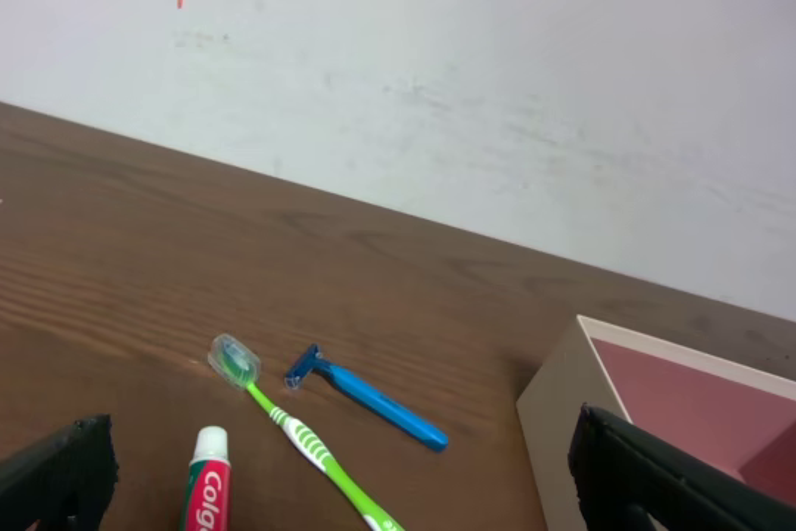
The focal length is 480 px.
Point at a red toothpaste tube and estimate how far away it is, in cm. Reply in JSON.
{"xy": [210, 469], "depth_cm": 23.8}
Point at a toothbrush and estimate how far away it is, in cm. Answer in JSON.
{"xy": [236, 363], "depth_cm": 31.4}
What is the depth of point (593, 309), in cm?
55.1
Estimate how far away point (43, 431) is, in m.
0.25
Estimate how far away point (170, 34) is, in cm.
53.1
